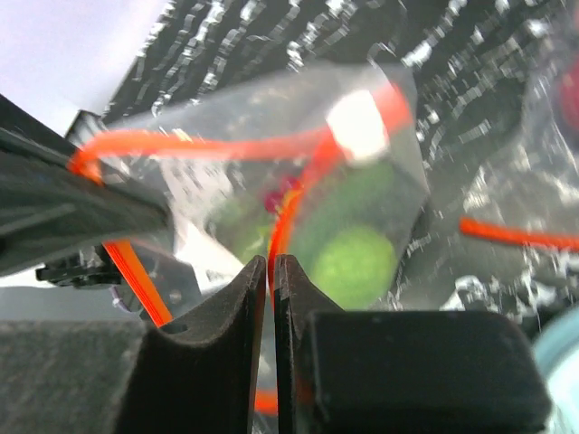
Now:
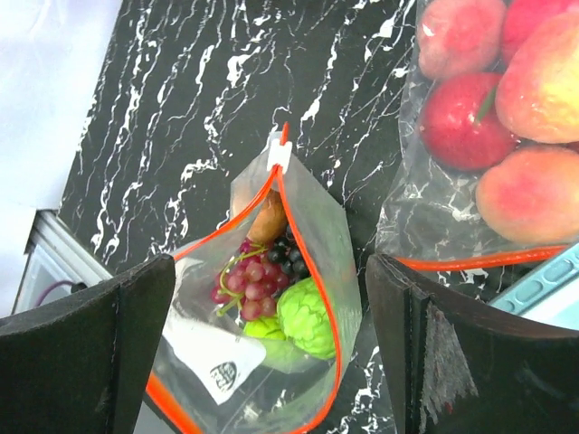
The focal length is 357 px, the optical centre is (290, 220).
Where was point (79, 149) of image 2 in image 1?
[140, 55]
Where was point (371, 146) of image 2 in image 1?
[480, 105]
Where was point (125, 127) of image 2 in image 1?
[198, 40]
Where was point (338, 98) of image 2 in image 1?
[453, 44]
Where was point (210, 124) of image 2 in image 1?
[295, 51]
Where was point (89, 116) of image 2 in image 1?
[160, 21]
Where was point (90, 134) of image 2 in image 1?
[160, 41]
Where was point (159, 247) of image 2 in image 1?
hidden
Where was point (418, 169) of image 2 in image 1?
[536, 136]
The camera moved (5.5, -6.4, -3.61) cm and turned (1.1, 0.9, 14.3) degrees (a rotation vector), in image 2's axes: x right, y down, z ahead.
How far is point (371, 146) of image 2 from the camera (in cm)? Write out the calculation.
Match in image 1: (480, 105)
Lens distortion: small
Corrected for the turn = (480, 105) rotated by (-1.1, -0.9, -14.3) degrees = (439, 71)
Shift in y = 71 - 146 = -75 px
Pixels from centre = 71 - 220 = -149 px
Depth = (focal length * move down - pixels from centre * move ahead) / shift = (357 * (-6.4) - (-149) * (-3.61)) / (-75) = (-2284.8 - 537.89) / (-75) = -2822.69 / (-75) = 37.6 cm
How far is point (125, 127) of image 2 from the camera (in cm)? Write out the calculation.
Match in image 1: (198, 40)
Lens distortion: small
Corrected for the turn = (198, 40) rotated by (-1.1, -0.9, -14.3) degrees = (152, 76)
Shift in y = 76 - 127 = -51 px
Pixels from centre = 76 - 220 = -144 px
Depth = (focal length * move down - pixels from centre * move ahead) / shift = (357 * (-6.4) - (-144) * (-3.61)) / (-51) = (-2284.8 - 519.84) / (-51) = -2804.64 / (-51) = 55.0 cm
